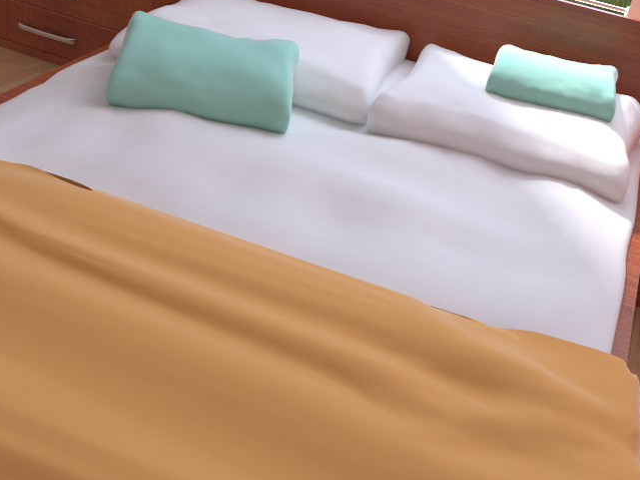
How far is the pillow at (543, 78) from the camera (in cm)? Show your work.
Endpoints: (493, 65), (616, 95)
Physical size: about 32.0 cm
Size in the image = sqrt((616 - 493)^2 + (95 - 65)^2) = 127 px
Focal length: about 890 px
Depth = focal length * physical size / size in the image = 890 * 32.0 / 127 = 224.3 cm
